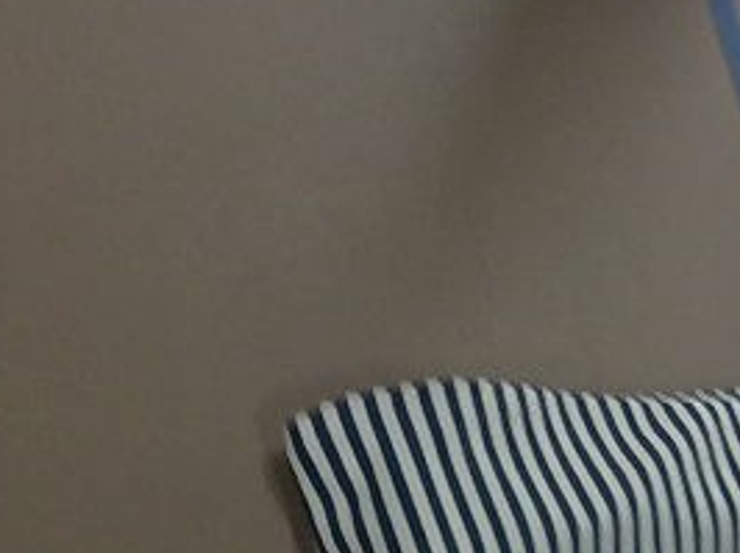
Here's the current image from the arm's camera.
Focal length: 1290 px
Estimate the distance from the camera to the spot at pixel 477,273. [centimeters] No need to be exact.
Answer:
36 centimetres
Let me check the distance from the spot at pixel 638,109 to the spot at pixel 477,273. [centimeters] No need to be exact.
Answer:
9 centimetres
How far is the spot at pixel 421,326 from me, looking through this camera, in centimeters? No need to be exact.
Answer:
34 centimetres
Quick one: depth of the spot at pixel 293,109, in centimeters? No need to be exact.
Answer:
37 centimetres
